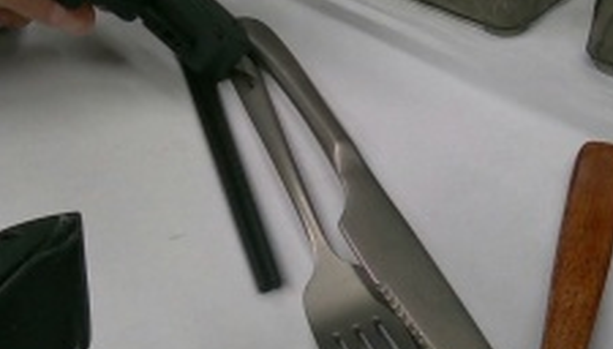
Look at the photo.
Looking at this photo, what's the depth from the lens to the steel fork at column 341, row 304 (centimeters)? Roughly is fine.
The steel fork at column 341, row 304 sits about 17 centimeters away.
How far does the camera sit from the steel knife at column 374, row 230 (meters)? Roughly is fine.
Somewhere near 0.18 meters.
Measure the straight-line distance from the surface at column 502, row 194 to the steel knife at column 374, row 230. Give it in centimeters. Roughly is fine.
Roughly 4 centimeters in a straight line.
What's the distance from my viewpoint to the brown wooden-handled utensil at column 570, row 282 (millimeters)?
The brown wooden-handled utensil at column 570, row 282 sits about 156 millimeters away.
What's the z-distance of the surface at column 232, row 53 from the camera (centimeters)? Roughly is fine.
25 centimeters.
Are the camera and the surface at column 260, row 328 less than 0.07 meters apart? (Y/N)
N
